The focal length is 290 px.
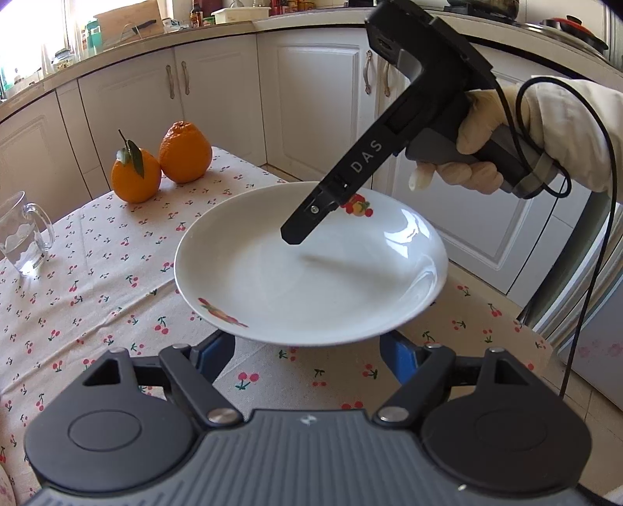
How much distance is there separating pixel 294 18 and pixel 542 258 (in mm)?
1083

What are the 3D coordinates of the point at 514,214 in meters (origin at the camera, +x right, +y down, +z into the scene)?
(0.555, -0.127, 0.630)

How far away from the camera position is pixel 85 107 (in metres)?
0.671

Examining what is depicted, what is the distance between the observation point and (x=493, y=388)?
0.062 m

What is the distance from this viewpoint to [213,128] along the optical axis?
1099mm

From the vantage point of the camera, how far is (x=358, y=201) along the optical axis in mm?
222

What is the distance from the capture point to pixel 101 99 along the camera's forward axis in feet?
2.303

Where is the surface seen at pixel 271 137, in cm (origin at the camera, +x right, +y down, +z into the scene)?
(-17.2, -57.9, 126.8)

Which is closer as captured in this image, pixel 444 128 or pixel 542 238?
pixel 444 128

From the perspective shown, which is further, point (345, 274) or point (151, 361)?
point (345, 274)

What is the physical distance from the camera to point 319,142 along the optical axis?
105.8cm

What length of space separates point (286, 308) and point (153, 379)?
0.093 meters

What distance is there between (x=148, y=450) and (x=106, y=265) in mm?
303

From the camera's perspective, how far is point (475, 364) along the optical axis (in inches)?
3.28

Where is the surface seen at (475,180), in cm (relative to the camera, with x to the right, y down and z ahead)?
(11.7, -5.7, 17.3)

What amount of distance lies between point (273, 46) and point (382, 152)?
1.138m

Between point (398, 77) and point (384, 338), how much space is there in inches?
31.86

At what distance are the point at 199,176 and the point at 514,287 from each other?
0.890 m

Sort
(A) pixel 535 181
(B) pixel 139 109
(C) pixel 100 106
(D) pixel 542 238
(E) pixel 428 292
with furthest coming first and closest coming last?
(B) pixel 139 109 > (C) pixel 100 106 > (D) pixel 542 238 > (A) pixel 535 181 > (E) pixel 428 292

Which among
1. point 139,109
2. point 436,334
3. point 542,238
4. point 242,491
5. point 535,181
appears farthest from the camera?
point 139,109

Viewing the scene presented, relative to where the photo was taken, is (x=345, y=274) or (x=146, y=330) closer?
(x=345, y=274)

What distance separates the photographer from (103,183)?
880mm

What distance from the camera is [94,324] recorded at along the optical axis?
21.4cm
